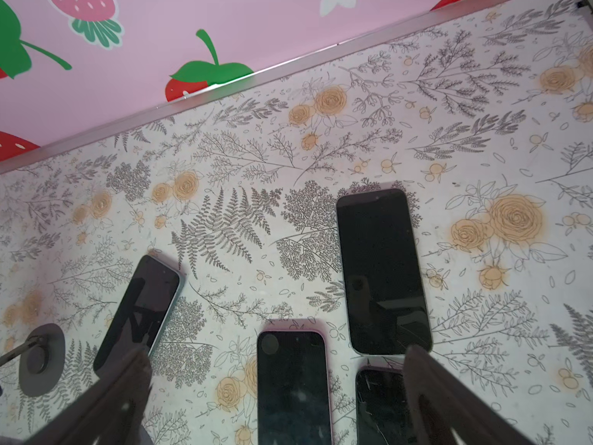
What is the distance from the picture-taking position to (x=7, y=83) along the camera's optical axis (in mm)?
333

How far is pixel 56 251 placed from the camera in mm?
371

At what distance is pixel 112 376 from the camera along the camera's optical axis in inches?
2.97

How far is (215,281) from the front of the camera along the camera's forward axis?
1.000 ft

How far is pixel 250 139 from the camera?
339 millimetres

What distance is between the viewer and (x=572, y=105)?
26.8 centimetres

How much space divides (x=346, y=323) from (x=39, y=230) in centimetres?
49.2

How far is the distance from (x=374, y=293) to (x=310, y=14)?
31.7cm

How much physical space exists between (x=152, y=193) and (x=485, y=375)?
41.7 cm

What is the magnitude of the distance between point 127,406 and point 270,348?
19.7 centimetres

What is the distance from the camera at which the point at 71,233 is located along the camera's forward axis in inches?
14.65

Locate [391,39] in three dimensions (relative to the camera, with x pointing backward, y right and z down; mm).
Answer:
(-332, 118, -215)

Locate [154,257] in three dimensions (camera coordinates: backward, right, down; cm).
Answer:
(-31.7, -18.2, 4.2)

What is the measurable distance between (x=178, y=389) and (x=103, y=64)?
1.328 ft

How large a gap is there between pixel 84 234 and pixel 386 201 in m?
0.423

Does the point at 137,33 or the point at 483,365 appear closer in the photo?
the point at 483,365

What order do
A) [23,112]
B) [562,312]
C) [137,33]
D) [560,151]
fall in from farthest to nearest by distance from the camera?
[23,112], [137,33], [560,151], [562,312]

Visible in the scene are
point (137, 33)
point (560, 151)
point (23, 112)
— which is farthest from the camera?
point (23, 112)

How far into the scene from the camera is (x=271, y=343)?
10.41 inches

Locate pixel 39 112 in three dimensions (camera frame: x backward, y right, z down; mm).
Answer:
(-386, -421, -168)

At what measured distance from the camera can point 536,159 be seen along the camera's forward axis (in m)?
0.264

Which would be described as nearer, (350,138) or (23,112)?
(350,138)

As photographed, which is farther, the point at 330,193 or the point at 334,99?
the point at 334,99
